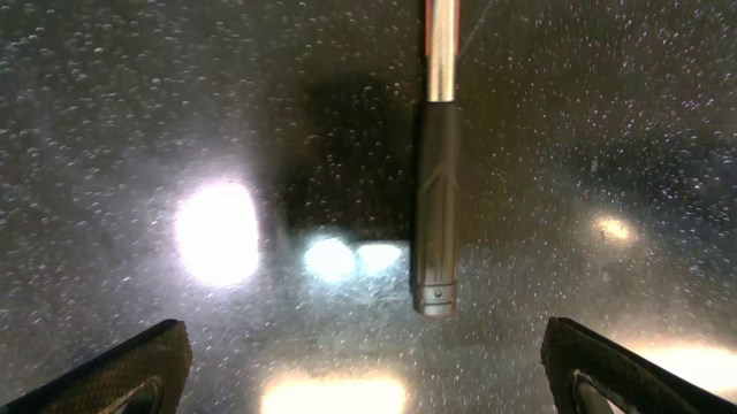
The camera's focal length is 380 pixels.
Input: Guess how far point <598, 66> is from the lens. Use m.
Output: around 0.135 m
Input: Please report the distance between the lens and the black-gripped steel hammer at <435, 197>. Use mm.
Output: around 132 mm
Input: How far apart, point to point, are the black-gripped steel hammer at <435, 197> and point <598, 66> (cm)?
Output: around 7.6 cm
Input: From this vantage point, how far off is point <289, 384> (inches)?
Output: around 6.4 in
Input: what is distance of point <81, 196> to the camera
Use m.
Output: around 0.137 m
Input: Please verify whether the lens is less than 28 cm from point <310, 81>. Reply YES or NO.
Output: YES
